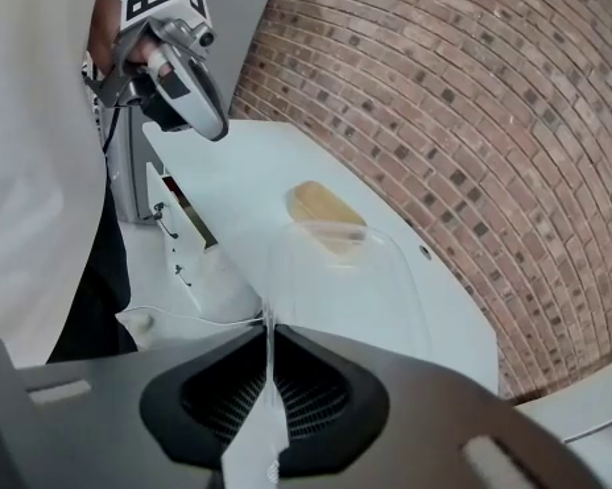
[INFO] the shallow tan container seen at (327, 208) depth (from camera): 44.3cm
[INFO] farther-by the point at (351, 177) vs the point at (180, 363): 62.6cm
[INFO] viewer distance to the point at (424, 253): 62.0cm
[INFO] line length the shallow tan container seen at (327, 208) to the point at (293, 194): 9.7cm
